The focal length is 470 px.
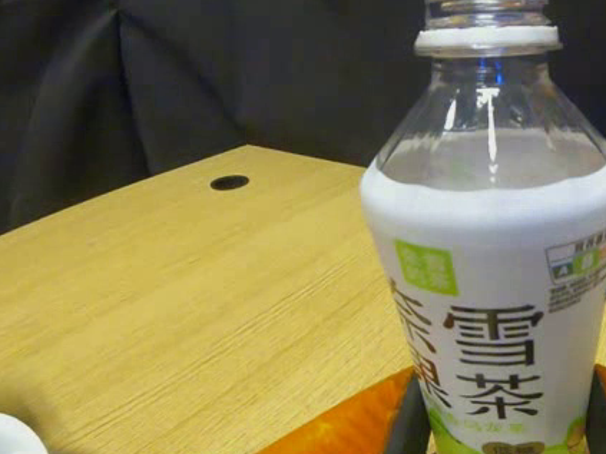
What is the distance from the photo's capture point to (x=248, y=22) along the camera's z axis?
0.557m

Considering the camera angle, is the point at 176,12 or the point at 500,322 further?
the point at 176,12

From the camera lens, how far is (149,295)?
0.363m

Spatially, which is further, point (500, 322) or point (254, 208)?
point (254, 208)

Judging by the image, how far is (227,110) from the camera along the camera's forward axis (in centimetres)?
65.9

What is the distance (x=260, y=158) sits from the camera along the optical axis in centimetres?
63.0

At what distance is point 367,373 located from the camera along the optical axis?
0.842 feet

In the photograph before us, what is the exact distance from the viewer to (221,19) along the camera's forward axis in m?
0.572

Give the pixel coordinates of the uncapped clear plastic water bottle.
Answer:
[499,279]

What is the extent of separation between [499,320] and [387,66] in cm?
45.2

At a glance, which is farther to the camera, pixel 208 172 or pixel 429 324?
pixel 208 172

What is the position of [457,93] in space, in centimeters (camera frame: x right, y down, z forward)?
(2.8, -2.9, 7.9)

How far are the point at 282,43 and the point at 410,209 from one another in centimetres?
54.2

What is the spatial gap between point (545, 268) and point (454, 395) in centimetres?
4.7

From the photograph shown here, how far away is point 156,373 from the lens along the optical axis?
0.928 feet

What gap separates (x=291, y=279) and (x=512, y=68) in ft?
0.985

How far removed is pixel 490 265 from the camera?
0.232 ft

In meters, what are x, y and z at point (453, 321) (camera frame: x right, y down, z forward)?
(0.027, 0.021, 0.082)
